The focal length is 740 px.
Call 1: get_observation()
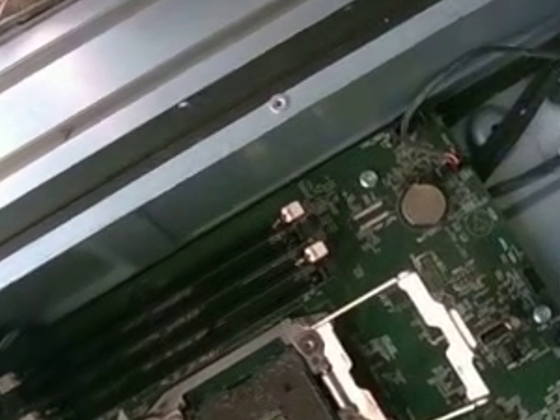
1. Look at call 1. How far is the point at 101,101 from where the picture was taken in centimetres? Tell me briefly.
Roughly 37.6 centimetres from the viewpoint.
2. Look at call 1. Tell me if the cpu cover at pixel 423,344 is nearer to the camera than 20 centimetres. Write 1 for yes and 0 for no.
0
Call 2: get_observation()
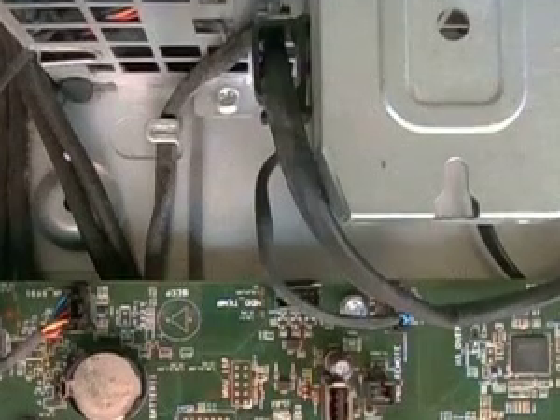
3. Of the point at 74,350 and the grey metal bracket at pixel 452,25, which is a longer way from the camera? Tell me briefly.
The farther one is the point at 74,350.
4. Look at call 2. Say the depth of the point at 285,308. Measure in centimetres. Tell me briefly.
Around 21.3 centimetres.
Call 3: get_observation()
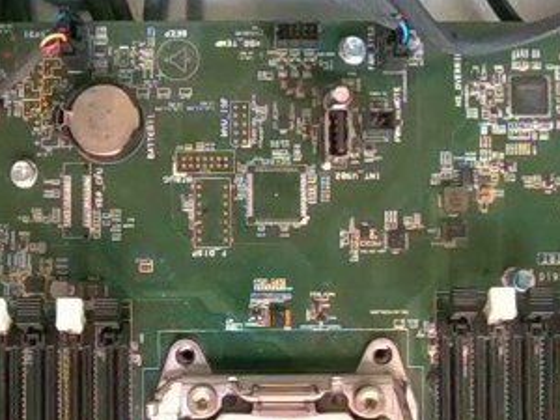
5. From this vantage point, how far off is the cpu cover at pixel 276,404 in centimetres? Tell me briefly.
Roughly 20.1 centimetres.
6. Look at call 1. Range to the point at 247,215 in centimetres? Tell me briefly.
Close to 34.3 centimetres.
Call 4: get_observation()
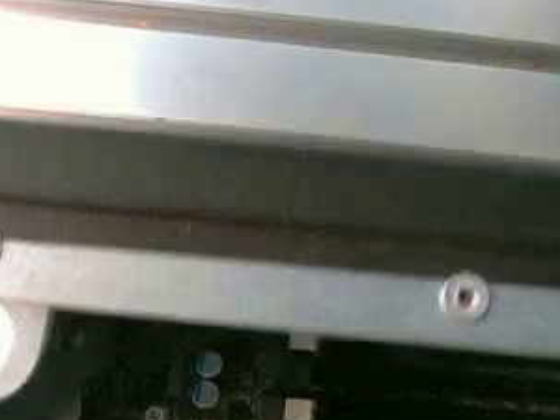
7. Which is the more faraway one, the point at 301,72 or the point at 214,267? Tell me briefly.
Looks like the point at 301,72.
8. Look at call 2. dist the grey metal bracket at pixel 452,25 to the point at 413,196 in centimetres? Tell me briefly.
About 3.3 centimetres, straight-line.
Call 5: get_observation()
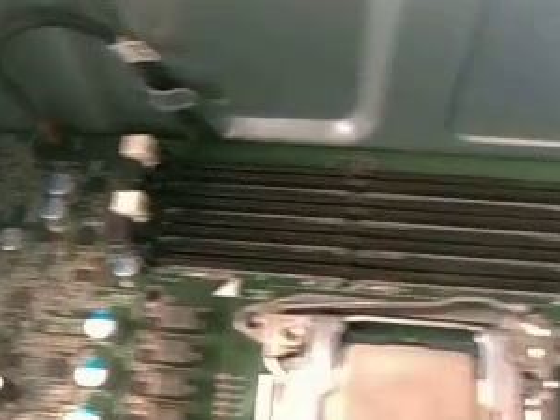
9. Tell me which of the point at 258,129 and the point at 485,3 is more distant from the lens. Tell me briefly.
The point at 258,129 lies farther out.
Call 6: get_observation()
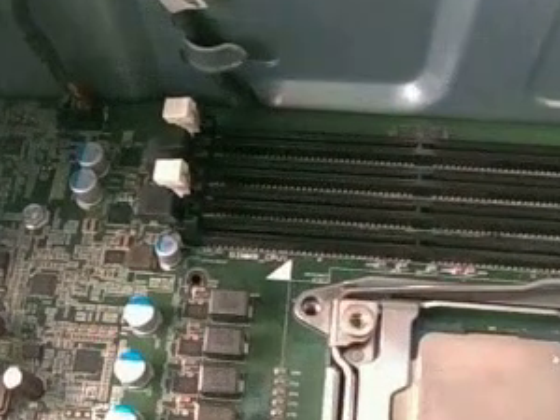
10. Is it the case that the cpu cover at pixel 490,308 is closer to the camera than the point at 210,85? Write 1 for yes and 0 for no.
1
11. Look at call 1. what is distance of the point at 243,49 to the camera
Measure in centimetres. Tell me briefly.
That's 37.2 centimetres.
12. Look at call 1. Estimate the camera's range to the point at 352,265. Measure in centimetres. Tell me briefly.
Roughly 34.2 centimetres.
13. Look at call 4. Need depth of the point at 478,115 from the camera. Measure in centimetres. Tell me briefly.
The camera is 25.6 centimetres from the point at 478,115.
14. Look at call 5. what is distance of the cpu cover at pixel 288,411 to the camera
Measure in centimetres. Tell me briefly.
It's about 20.9 centimetres away.
